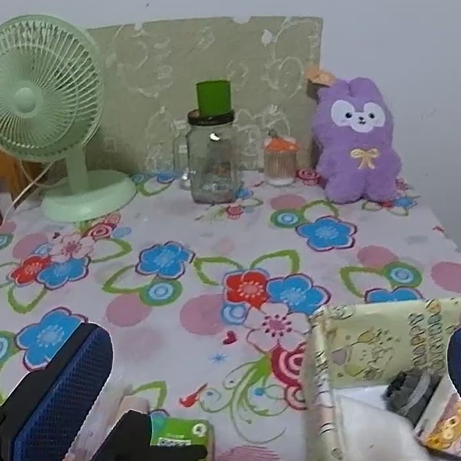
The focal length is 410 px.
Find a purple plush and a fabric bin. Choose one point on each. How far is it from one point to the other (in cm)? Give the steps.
Purple plush: at (353, 121), depth ~ 62.6 cm
Fabric bin: at (361, 344), depth ~ 28.4 cm
Offset across the image ~ 24.7 cm
Depth offset = 62.6 - 28.4 = 34.2 cm
Straight-line distance = sqrt(offset across the image**2 + depth offset**2) = sqrt(24.7**2 + 34.2**2) = 42.2 cm
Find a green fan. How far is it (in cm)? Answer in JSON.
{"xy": [35, 70], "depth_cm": 43.2}
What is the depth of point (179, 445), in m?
0.248
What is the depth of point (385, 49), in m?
0.670
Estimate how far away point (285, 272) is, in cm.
47.7
